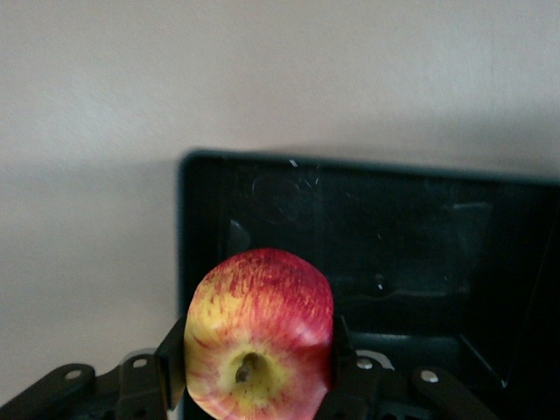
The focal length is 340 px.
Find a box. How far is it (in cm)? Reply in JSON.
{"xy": [438, 260], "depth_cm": 31.1}
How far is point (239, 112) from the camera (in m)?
0.281
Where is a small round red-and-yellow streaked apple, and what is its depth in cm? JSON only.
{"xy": [259, 327], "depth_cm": 12.2}
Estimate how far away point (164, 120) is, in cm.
28.2
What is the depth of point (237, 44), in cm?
26.7
